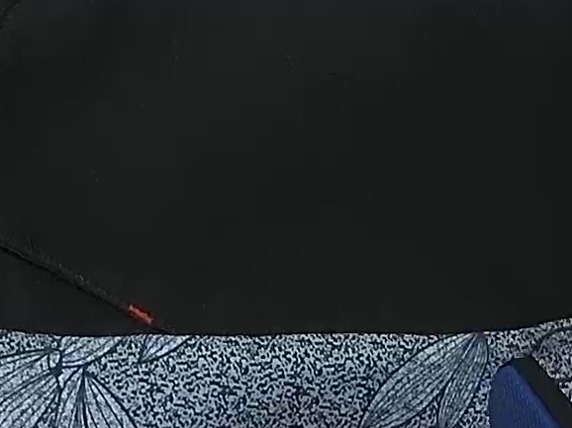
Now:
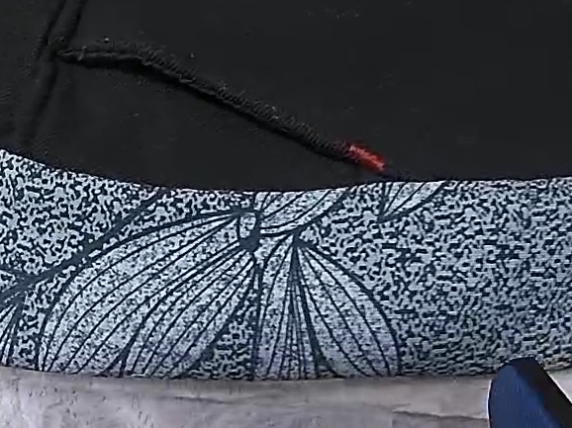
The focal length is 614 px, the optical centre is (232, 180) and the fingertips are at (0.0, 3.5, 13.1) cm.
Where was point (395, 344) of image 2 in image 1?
out of view
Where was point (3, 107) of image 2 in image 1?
out of view
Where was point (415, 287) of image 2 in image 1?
[157, 409]
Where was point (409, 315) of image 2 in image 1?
out of view
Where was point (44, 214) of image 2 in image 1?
out of view
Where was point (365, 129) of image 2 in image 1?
[147, 293]
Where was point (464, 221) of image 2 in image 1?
[197, 367]
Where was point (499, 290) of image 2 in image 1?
[220, 416]
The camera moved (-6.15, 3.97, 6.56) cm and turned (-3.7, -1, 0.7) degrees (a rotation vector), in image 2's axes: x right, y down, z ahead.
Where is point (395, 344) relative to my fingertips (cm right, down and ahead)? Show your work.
Same point in image 1: out of view, so can't triangulate
Estimated depth ~ 13.1 cm
Right of the camera ~ 3.7 cm
Down from the camera ~ 3.7 cm
From the fingertips = (right, down, depth) - fingertips = (3.7, 3.7, 13.1) - (0.0, 3.5, 13.1) = (3.7, 0.2, 0.0) cm
Would closing now pinch that exact spot? maybe
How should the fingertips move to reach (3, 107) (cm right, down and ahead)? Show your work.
Same point in image 1: out of view, so can't triangulate
Estimated depth ~ 14.6 cm
Right of the camera ~ -5.8 cm
Down from the camera ~ -1.9 cm
From the fingertips = (right, down, depth) - fingertips = (-5.8, -1.9, 14.6) - (0.0, 3.5, 13.1) = (-5.8, -5.4, 1.5) cm
Would closing now pinch that exact spot? no
